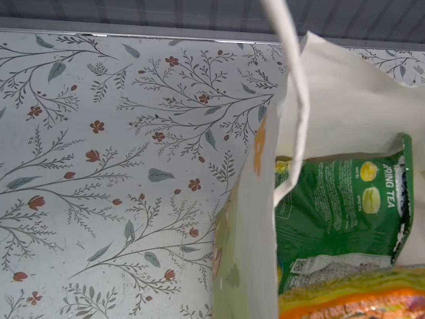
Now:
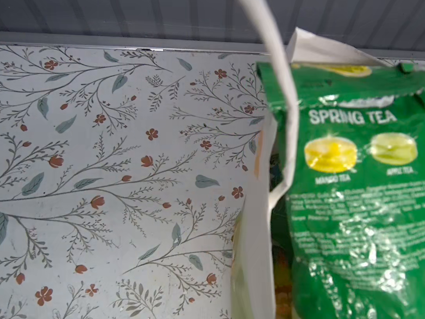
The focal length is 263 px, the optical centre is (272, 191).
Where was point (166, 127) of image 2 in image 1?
[113, 118]
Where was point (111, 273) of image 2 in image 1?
[56, 277]
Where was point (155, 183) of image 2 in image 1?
[103, 179]
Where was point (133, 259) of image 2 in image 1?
[81, 261]
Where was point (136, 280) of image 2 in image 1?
[86, 283]
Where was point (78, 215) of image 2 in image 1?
[13, 218]
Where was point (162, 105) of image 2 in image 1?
[107, 95]
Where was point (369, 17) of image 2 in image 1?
[323, 5]
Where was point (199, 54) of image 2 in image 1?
[147, 40]
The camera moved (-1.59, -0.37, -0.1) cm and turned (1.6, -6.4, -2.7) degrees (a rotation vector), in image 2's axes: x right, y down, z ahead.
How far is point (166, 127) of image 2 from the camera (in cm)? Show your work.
Same point in image 1: (113, 118)
Lens distortion: small, but non-square pixels can throw off triangulation
Estimated depth ≈ 37.5 cm
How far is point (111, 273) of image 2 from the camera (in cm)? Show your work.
Same point in image 1: (56, 277)
Lens distortion: small, but non-square pixels can throw off triangulation
Estimated depth ≈ 29.9 cm
